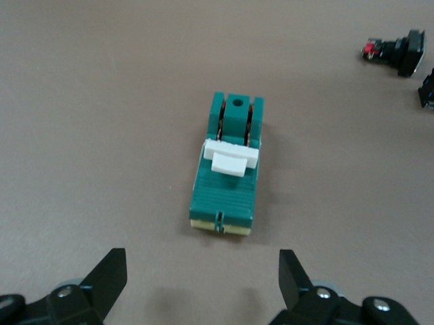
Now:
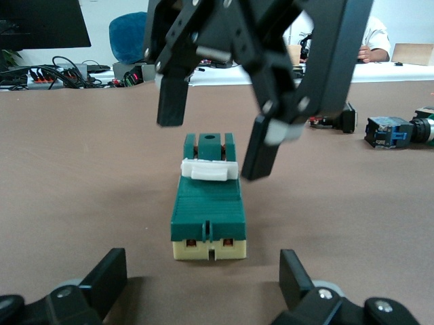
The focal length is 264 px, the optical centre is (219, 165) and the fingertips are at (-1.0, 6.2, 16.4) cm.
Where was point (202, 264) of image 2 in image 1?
[213, 235]
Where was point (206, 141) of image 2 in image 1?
[233, 110]
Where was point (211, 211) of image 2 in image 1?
[225, 201]
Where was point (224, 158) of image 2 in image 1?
[247, 140]
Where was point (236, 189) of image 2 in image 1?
[252, 177]
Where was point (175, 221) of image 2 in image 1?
[193, 207]
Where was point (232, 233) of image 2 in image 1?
[240, 224]
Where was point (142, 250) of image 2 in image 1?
[165, 211]
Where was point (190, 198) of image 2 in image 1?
[209, 180]
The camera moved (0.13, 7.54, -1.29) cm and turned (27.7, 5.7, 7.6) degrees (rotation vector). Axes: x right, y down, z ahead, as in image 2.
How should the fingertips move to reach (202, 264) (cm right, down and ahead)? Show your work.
Match in image 1: (213, 235)
Lens distortion: small
Corrected for the turn = (213, 235) rotated by (-27.7, -5.7, -7.6) degrees = (203, 411)
Parallax in y = 411 - 264 = 147 px
Pixels from centre = 411 - 165 = 246 px
Depth = (focal length * move down - pixels from centre * move ahead) / parallax = (264 * 7.54 - 246 * (-1.29)) / 147 = (1990.56 - (-317.34)) / 147 = 2307.9 / 147 = 15.7 cm
Right of the camera = (x - centre x) * depth / focal length = (202 - 219) * 15.7 / 264 = -1.0 cm
Down from the camera = (y - centre y) * depth / focal length = (264 - 165) * 15.7 / 264 = 5.9 cm
Offset = (right, down, depth) - fingertips = (-1.0, 5.9, 15.7) - (-1.0, 6.2, 16.4) = (0.0, -0.3, -0.7) cm
Between the fingers? yes
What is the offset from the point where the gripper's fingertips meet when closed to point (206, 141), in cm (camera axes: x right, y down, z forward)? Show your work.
Match in image 1: (233, 110)
Lens distortion: small
Corrected for the turn = (233, 110) rotated by (-27.7, -5.7, -7.6) degrees = (207, 240)
Parallax in y = 240 - 141 = 99 px
Pixels from centre = 240 - 165 = 75 px
Depth = (focal length * move down - pixels from centre * move ahead) / parallax = (264 * 7.54 - 75 * (-1.29)) / 99 = (1990.56 - (-96.75)) / 99 = 2087.31 / 99 = 21.1 cm
Right of the camera = (x - centre x) * depth / focal length = (206 - 219) * 21.1 / 264 = -1.0 cm
Down from the camera = (y - centre y) * depth / focal length = (141 - 165) * 21.1 / 264 = -1.9 cm
Offset = (right, down, depth) - fingertips = (-1.0, -1.9, 21.1) - (-1.0, 6.2, 16.4) = (0.0, -8.1, 4.7) cm
Between the fingers? no
